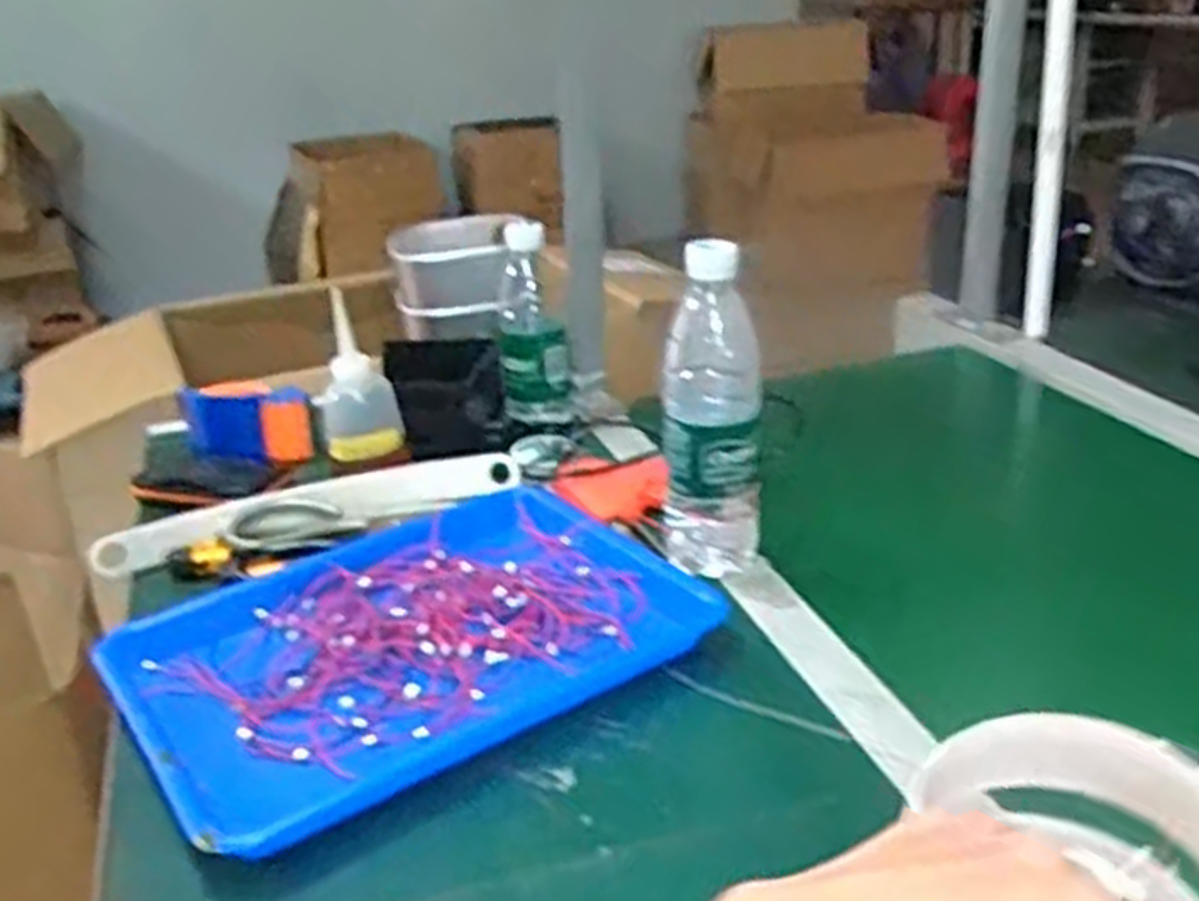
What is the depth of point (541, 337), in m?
0.998
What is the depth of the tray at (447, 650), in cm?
72.7
